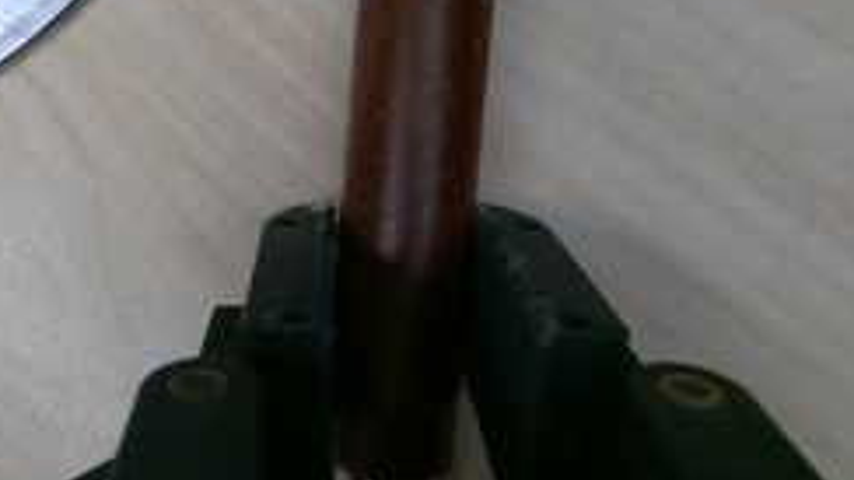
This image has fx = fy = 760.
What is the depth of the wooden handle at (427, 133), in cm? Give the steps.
Actual size ≈ 1.4 cm
Endpoints: (351, 127), (477, 137)
Apparent size = √((477 - 351)² + (137 - 127)²) = 126 px
Distance = focal length · actual size / apparent size = 760 · 1.4 / 126 = 8.4 cm
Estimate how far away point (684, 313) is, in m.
0.111
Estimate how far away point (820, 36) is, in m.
0.110
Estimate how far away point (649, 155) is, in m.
0.111
